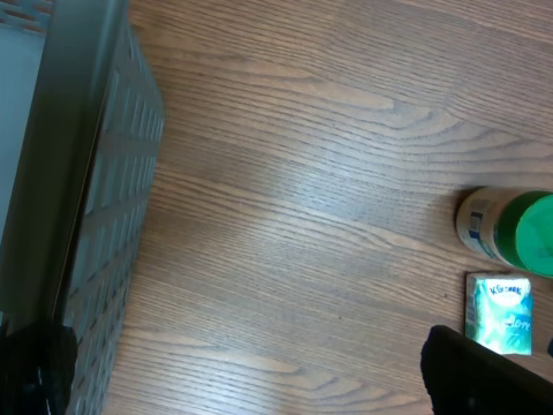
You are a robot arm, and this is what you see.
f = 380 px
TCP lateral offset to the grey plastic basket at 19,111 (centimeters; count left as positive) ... +21
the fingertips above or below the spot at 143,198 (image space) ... below
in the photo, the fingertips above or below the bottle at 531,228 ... below
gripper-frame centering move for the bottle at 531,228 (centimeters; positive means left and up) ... (-22, -7)
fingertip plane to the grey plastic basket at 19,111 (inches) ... 11
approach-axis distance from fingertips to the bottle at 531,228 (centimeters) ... 18
